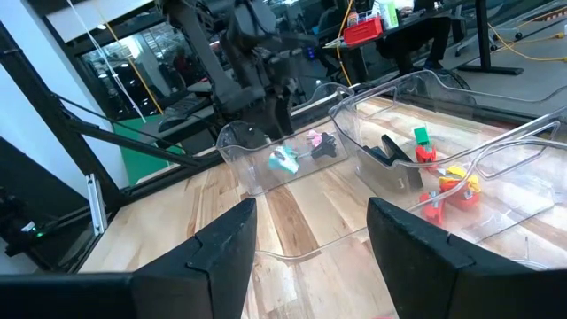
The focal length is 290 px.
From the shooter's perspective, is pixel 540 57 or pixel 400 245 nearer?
pixel 400 245

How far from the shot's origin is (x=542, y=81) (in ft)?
7.173

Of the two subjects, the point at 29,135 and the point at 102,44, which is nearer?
the point at 29,135

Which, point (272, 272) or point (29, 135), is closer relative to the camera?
point (272, 272)

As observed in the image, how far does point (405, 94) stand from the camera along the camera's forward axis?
0.635 m

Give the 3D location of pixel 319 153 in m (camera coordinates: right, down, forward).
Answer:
(0.053, -0.012, 0.506)

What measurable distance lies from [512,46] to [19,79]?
12.720 ft

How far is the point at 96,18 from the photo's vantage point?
10.367 feet

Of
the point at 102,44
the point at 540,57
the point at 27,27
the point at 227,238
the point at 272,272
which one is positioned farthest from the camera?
the point at 102,44

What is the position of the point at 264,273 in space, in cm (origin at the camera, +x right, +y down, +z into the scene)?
(-2.9, 13.2, 33.6)

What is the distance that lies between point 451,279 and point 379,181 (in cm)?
35.7

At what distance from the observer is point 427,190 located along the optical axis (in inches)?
14.17

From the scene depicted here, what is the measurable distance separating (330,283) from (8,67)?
73.0cm

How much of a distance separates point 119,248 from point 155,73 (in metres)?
3.453

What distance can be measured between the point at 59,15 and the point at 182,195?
3702 millimetres

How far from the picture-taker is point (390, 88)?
2.204 feet

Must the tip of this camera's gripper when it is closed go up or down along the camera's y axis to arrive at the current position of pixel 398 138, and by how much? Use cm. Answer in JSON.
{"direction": "up", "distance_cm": 5.7}

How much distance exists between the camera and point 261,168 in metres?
0.499

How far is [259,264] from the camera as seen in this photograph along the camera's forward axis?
35.3 cm

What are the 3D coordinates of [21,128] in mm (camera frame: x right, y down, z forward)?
(-2552, -311, 2709)

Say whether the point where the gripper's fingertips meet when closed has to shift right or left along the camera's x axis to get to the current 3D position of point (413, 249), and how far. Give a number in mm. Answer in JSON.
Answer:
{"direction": "right", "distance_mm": 22}

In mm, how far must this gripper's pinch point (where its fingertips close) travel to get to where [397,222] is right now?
33

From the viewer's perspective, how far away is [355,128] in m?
0.483

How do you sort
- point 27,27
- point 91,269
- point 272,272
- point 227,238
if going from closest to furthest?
point 227,238
point 272,272
point 91,269
point 27,27

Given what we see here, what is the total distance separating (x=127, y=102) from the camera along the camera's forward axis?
3501mm

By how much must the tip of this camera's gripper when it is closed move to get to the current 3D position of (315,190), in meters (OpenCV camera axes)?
(0.032, 0.028, 0.350)

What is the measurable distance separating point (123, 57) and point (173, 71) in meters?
0.559
